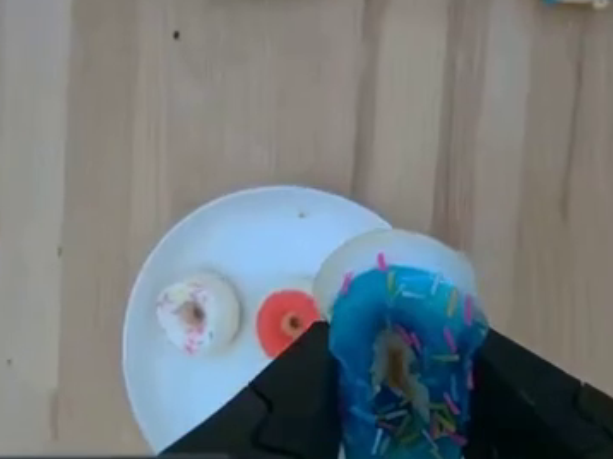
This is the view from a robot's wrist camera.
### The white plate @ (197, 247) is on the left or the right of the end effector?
left

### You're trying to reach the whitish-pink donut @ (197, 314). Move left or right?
left

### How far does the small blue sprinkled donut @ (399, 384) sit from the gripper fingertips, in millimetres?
21 millimetres in a straight line.

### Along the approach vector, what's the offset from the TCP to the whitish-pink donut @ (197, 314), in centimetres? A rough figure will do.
19 centimetres forward.

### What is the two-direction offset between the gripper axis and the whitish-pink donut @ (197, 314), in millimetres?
The gripper should go 93 millimetres left and 99 millimetres down.

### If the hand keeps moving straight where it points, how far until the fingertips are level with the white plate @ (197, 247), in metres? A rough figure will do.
Roughly 0.21 metres ahead of the tips.

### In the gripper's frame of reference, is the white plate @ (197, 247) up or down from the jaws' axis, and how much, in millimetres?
The gripper's vertical error to the white plate @ (197, 247), expressed in its own frame, is 63 millimetres down.

